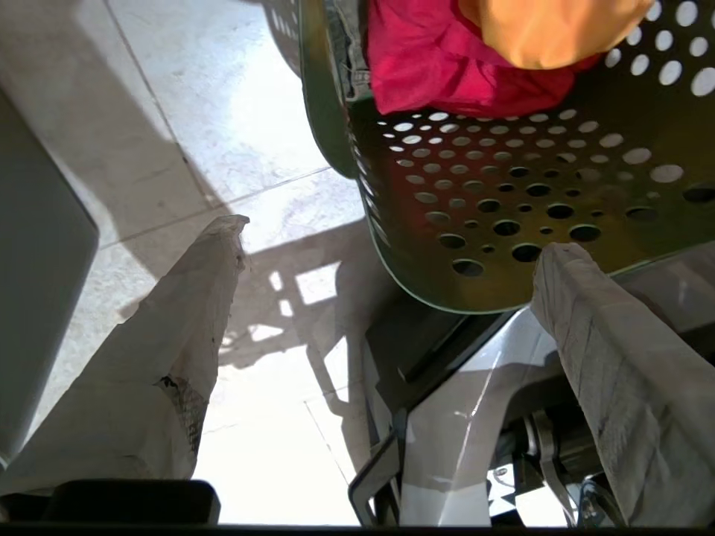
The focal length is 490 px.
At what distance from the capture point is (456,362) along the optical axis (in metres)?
0.408

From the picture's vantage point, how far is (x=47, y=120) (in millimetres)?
492

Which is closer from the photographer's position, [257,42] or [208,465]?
[257,42]

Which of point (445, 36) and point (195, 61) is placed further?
point (195, 61)

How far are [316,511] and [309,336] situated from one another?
383 mm

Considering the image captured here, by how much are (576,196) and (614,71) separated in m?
0.133

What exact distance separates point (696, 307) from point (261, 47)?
1.609 feet

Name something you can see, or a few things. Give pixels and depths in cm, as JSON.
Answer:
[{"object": "basket wall", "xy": [539, 172], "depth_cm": 36.9}]

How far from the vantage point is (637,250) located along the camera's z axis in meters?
0.279

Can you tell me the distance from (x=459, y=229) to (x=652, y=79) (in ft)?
0.618

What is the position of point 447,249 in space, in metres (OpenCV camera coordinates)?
(0.058, -0.012, 0.317)

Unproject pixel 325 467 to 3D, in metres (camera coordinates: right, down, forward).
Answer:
(-0.055, 0.338, 0.809)

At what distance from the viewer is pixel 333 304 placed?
0.664 metres

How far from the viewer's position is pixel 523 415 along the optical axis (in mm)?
440

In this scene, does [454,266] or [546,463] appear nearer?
[454,266]

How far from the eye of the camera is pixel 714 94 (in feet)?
1.040

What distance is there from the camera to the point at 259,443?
759 mm

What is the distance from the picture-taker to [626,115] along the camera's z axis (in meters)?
0.371
